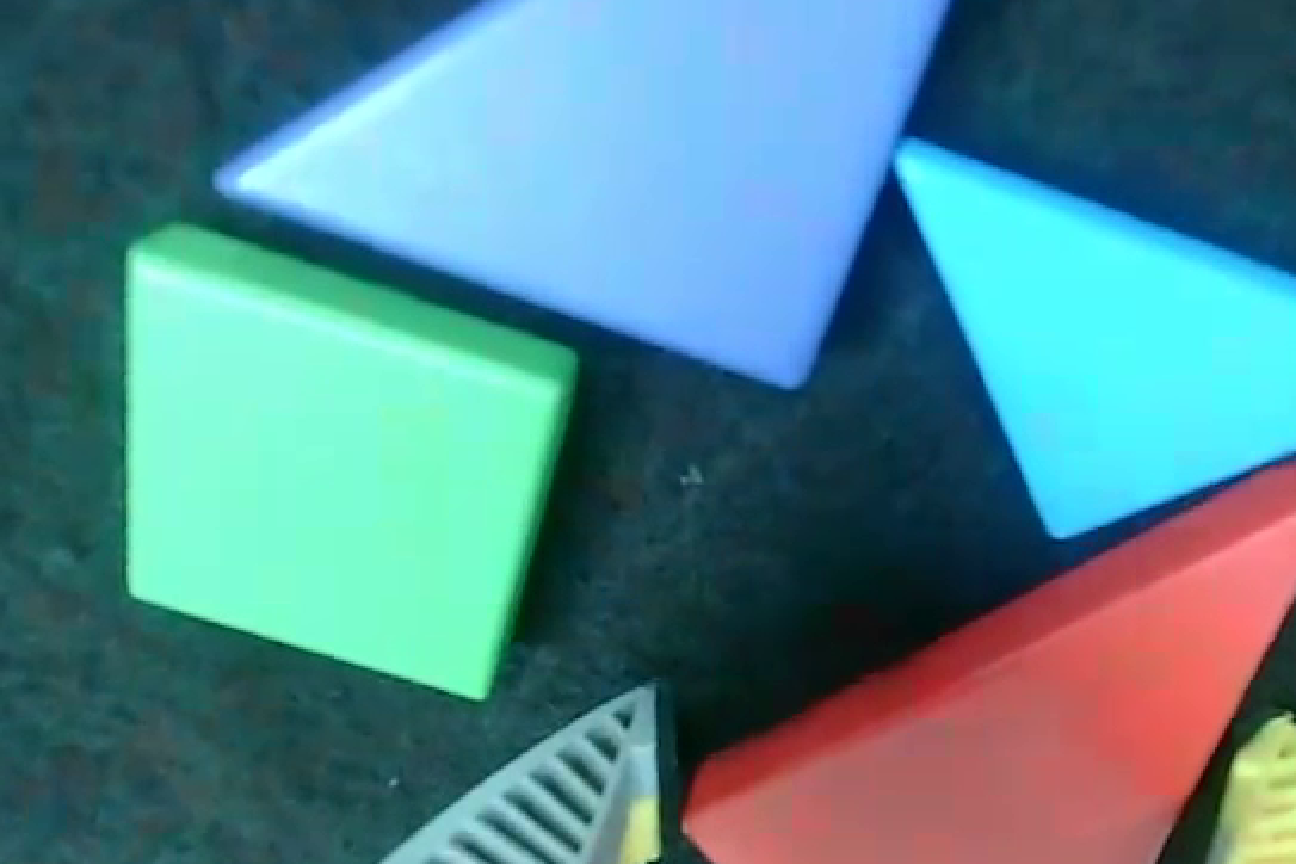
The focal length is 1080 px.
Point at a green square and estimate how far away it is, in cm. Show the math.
Pixel: (340, 459)
Edge pixels: (128, 402), (537, 524)
Size in pixels = √((537 − 128)² + (524 − 402)²) = 427 px
Physical size ≈ 3.5 cm
Distance from the camera = focal length × physical size ÷ size in pixels = 1080 × 3.5 ÷ 427 = 8.9 cm
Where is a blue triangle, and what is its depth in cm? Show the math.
Pixel: (1139, 352)
Edge pixels: (1100, 526), (1203, 241)
Size in pixels = √((1203 − 1100)² + (526 − 241)²) = 303 px
Physical size ≈ 2.4 cm
Distance from the camera = focal length × physical size ÷ size in pixels = 1080 × 2.4 ÷ 303 = 8.6 cm
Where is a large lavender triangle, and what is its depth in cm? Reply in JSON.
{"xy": [638, 161], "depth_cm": 7.5}
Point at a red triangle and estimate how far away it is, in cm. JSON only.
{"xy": [994, 805], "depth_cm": 10.9}
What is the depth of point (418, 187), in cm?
7.7
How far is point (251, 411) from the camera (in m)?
0.090
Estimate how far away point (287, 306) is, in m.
0.086
